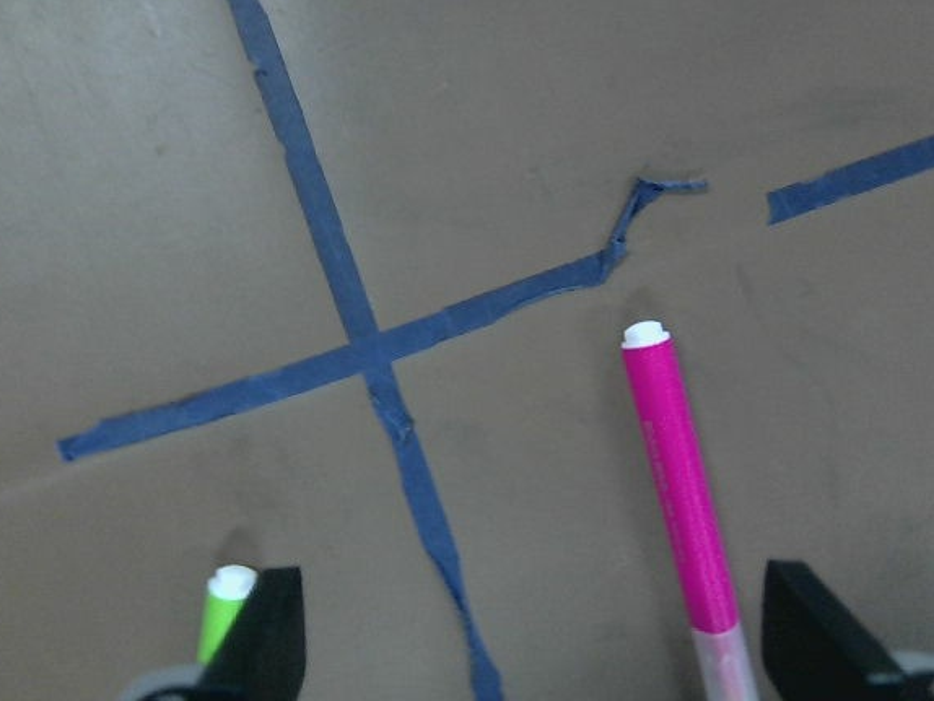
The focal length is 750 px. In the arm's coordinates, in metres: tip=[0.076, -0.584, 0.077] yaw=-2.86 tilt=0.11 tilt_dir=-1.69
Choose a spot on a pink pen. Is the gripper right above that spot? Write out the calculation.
Pink pen: pixel (659, 396)
Going straight down, the gripper lands at: (501, 497)
Offset right in the image ~ 0.049 m
Offset up in the image ~ 0.033 m
Image right, in the arm's axes = (cos(yaw), sin(yaw)) = (cos(-2.86), sin(-2.86)) = (-0.961, -0.278)
Image up, in the arm's axes = (-sin(yaw), cos(yaw)) = (0.278, -0.961)
Move = offset right * image right + offset up * image up = 0.049 * (-0.961, -0.278) + 0.033 * (0.278, -0.961) = (-0.038, -0.045) m
Target = tip + move = (0.076, -0.584) + (-0.038, -0.045) = (0.038, -0.629) m
Distance to move = sqrt((-0.038)**2 + (-0.045)**2) = 0.059 m
Lined up (within 0.02 m)? 0.059 >= 0.02, so no
